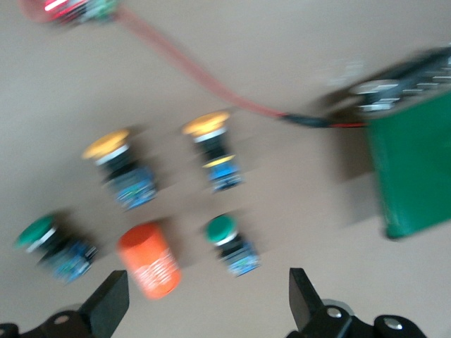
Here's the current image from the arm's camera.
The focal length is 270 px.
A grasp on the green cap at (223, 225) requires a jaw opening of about thirty-nine millimetres.
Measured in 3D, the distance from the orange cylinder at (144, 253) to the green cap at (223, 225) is ninety-five millimetres.
